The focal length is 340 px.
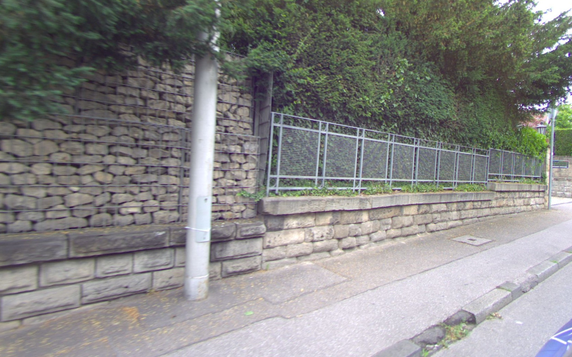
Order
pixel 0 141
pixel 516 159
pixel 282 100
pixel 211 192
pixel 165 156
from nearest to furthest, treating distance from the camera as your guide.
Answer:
pixel 0 141
pixel 165 156
pixel 211 192
pixel 282 100
pixel 516 159

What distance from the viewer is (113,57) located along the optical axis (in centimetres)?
309

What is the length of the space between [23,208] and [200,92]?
5.80 ft

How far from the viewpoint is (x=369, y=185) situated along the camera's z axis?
5.69 m

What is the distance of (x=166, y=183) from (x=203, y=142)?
2.28 ft

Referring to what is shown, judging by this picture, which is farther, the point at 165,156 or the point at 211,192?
the point at 211,192

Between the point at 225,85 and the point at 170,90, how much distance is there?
71 centimetres

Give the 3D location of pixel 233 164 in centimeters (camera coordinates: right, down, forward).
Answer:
(-63, -17, 413)

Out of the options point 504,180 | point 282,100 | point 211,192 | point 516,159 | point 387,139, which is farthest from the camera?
point 516,159

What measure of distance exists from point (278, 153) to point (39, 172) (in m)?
2.75

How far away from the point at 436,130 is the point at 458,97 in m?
0.94

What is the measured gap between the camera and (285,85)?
14.7ft

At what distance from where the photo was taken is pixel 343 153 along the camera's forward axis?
5.57 m

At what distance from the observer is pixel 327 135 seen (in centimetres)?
498

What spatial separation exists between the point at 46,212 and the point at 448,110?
23.1ft

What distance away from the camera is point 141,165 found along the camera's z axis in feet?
11.3

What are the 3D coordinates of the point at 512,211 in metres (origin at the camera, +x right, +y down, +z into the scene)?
(6.39, 0.88, 9.67)

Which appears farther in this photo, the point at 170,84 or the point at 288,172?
the point at 288,172

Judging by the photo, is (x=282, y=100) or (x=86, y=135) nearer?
(x=86, y=135)

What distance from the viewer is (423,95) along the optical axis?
650 centimetres

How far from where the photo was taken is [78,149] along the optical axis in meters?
3.12

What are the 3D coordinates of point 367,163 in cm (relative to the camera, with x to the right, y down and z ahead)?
(143, -25, 602)

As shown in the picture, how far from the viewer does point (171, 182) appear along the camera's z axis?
3.67 meters
